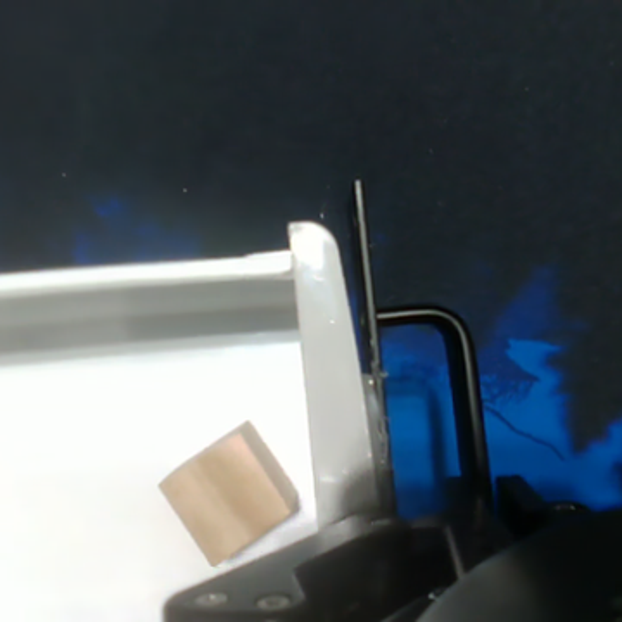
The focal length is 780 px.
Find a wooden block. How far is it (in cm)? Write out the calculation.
Location: (232, 495)
Endpoints: (186, 524), (277, 463)
Size in the image = √((277 - 186)² + (524 - 463)²) = 110 px
Physical size ≈ 3.3 cm
Distance = focal length · physical size / size in the image = 780 · 3.3 / 110 = 23.4 cm
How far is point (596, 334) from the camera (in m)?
0.37
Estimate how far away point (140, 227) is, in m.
0.37
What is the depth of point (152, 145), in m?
0.37
